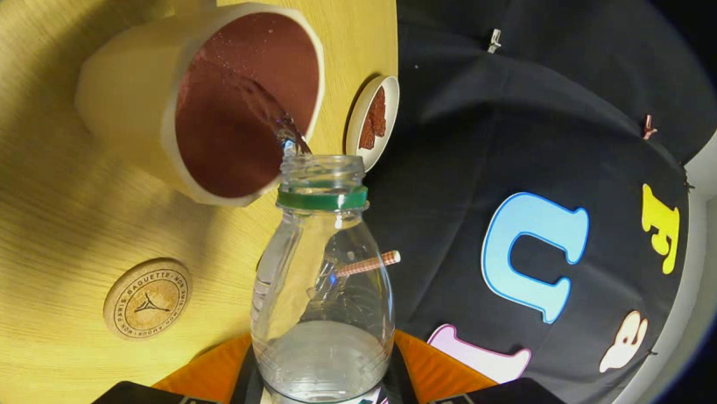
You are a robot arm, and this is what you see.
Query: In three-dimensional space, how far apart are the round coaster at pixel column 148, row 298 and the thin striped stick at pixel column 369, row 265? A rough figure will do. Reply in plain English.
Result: Around 21 cm, point to point.
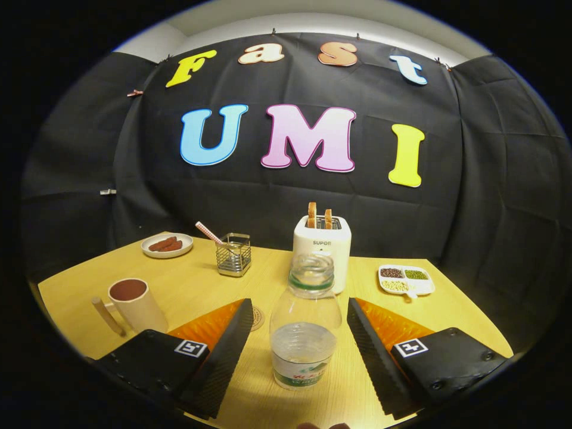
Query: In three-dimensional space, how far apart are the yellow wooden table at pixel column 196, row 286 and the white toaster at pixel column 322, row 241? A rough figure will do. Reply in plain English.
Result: Around 30 cm, point to point.
